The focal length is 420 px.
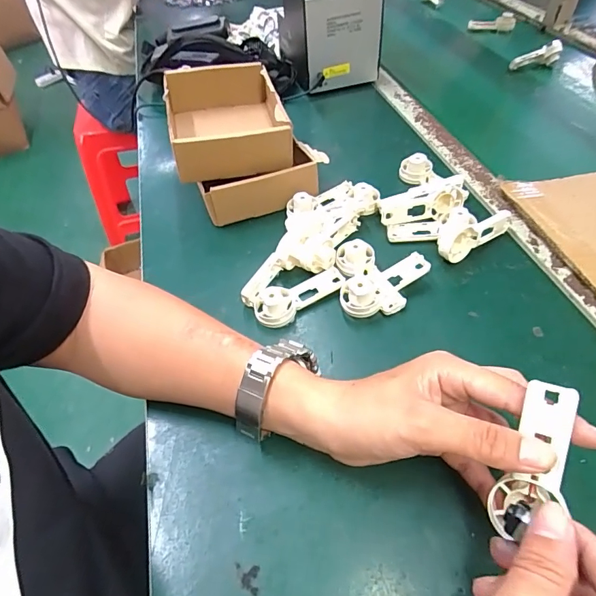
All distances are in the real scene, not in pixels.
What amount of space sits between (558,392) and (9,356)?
356mm

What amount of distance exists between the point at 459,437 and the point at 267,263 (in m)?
0.25

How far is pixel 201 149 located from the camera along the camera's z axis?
0.45 metres

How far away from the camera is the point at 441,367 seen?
0.27 meters

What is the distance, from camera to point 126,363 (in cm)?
33.0

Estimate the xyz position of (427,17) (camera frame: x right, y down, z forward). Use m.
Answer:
(0.324, -0.701, 1.056)

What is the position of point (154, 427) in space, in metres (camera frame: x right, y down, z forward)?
(-0.117, 0.105, 0.343)

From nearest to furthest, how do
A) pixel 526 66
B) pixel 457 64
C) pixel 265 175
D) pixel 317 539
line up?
pixel 317 539, pixel 265 175, pixel 526 66, pixel 457 64

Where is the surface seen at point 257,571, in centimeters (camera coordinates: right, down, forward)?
(-2.6, 17.9, 27.7)

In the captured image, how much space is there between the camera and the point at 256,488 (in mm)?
311

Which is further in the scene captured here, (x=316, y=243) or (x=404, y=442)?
(x=316, y=243)

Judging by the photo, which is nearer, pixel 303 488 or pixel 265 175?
pixel 303 488

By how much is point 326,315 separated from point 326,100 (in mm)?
454

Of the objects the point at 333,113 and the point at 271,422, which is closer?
the point at 271,422

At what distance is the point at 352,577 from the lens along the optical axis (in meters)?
0.27

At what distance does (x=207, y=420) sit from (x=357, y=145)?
1.464 ft

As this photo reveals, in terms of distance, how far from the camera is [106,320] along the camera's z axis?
1.105ft

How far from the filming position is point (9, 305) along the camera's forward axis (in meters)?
0.29

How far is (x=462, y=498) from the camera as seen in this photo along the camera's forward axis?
296 mm

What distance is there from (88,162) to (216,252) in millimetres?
1049

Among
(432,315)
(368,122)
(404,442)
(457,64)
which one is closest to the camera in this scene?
(404,442)

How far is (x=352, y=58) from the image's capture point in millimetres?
677

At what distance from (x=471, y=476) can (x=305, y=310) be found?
0.20 meters
